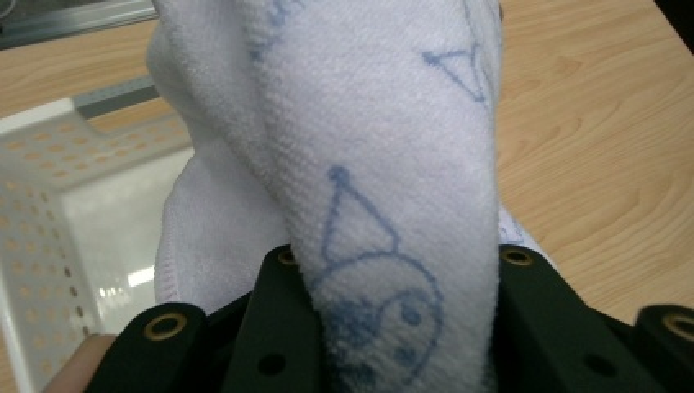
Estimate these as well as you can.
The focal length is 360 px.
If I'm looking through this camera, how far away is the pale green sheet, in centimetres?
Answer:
I can't spot any pale green sheet.
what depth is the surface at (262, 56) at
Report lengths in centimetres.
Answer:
6.4 cm
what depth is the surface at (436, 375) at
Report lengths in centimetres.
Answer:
6.3 cm
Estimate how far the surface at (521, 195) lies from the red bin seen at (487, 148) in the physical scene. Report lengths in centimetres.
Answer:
I can't answer that: there isn't a red bin in the photo.
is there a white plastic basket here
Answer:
Yes
